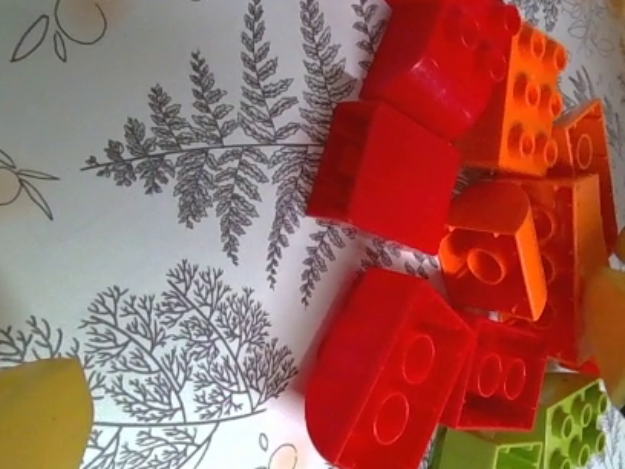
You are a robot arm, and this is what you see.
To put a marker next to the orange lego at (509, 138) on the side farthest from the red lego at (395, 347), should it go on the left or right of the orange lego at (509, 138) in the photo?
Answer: right
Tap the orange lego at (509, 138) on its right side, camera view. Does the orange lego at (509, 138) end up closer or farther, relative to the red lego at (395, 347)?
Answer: closer
